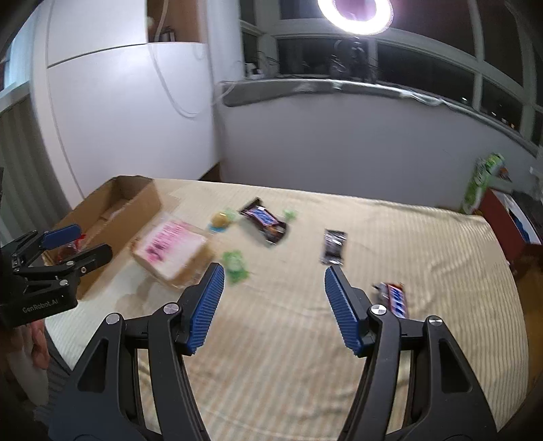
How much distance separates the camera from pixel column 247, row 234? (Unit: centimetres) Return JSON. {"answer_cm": 29.8}
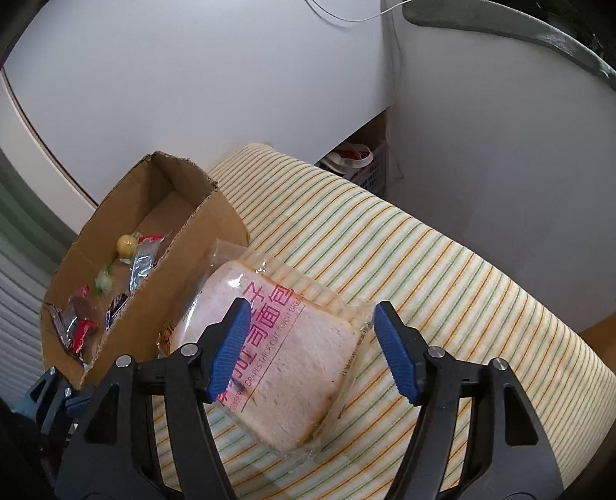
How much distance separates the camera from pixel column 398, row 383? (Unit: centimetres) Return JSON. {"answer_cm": 7.0}
